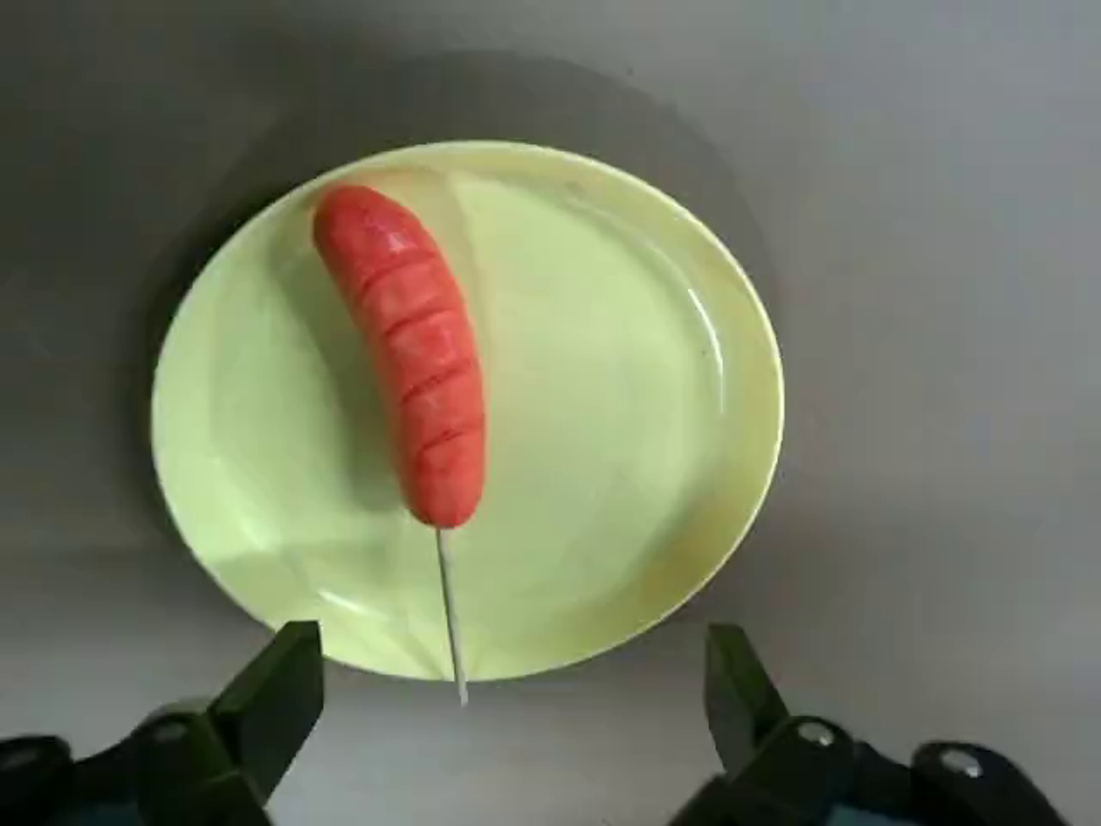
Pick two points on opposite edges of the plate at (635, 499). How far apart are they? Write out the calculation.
Physical size: about 18.6 cm
Opposite edges: (152, 411), (781, 411)
Apparent size = 781 - 152 = 629 px
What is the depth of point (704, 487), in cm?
23.3
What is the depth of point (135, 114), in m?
0.16
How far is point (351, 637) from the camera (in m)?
0.24
